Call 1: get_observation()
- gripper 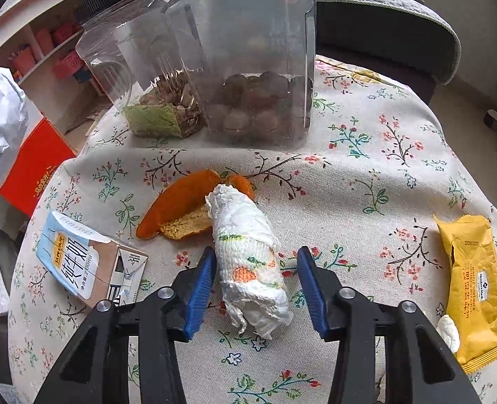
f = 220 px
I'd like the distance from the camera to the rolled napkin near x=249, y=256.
Around 10.0 cm.
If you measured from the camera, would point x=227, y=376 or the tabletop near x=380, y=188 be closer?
Point x=227, y=376.
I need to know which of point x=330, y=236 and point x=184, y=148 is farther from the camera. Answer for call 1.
Point x=184, y=148.
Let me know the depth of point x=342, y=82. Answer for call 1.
Around 19.5 cm.
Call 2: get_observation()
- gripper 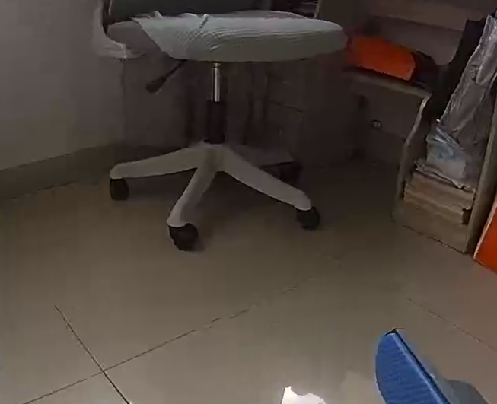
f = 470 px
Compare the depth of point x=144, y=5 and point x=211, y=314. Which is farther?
Point x=144, y=5.
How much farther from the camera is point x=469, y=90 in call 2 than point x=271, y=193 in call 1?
78.8 cm.
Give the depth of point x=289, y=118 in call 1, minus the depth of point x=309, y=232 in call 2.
-99.0 cm.
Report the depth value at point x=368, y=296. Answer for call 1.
Around 10.7 cm.
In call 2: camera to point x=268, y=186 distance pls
Around 117.1 cm.
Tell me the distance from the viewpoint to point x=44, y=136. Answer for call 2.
Around 125.0 cm.
